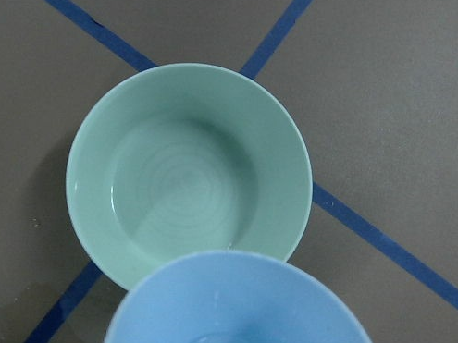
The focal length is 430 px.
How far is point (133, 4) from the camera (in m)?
0.268
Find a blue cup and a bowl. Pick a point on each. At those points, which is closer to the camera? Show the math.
Blue cup: at (226, 328), depth ≈ 16.7 cm
Bowl: at (189, 162), depth ≈ 25.0 cm
Depths: 16.7 < 25.0
Closer to the camera: blue cup
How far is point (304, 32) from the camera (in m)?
0.270
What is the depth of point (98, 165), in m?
0.231
